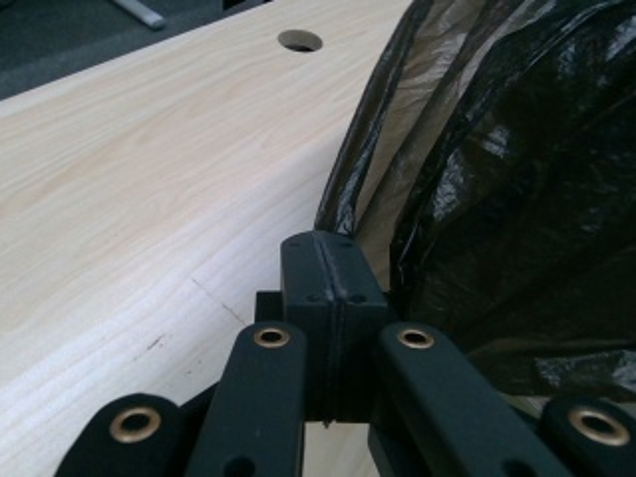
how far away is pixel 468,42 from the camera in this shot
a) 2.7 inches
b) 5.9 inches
b) 5.9 inches

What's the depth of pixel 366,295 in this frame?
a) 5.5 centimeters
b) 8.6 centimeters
b) 8.6 centimeters

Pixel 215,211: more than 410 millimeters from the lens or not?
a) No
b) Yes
a) No

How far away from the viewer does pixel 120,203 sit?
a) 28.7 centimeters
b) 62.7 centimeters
a) 28.7 centimeters

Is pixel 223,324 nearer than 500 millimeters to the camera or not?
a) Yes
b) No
a) Yes

